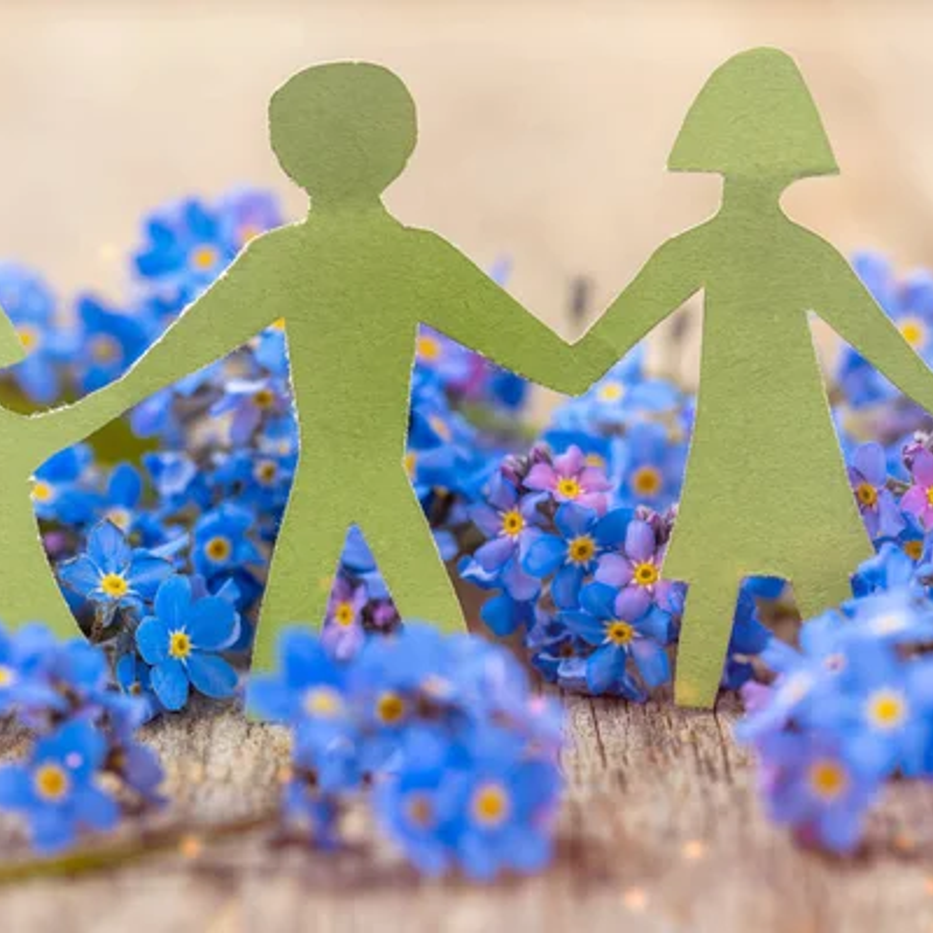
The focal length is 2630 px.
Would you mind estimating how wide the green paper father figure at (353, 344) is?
4.0 centimetres
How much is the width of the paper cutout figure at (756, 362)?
2.5 centimetres
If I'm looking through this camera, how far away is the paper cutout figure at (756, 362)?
19.0 centimetres
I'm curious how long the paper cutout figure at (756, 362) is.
4.7 centimetres
